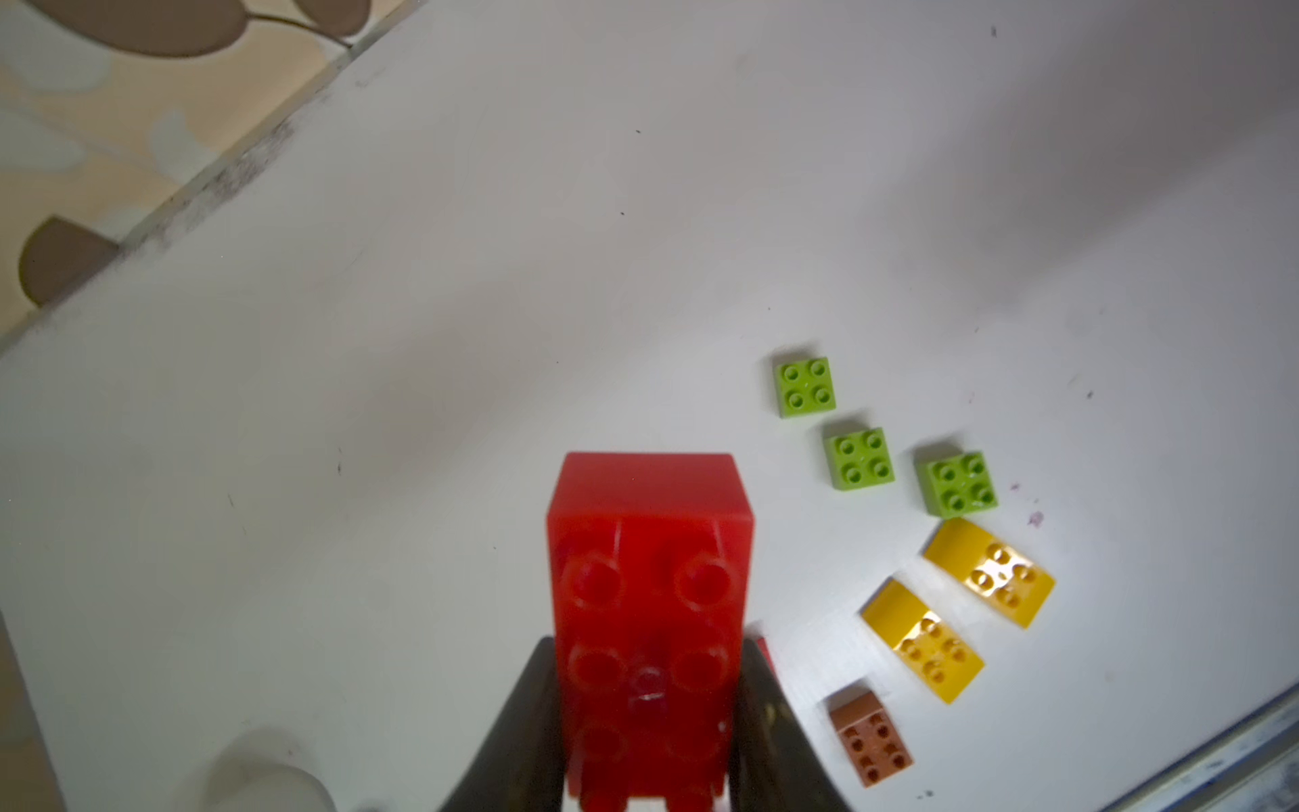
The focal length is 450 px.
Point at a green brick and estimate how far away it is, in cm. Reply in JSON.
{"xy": [805, 384], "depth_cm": 29.4}
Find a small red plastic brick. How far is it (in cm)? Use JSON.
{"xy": [651, 517], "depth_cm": 6.7}
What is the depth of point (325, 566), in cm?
33.8
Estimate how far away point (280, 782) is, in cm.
31.0
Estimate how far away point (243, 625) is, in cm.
34.3
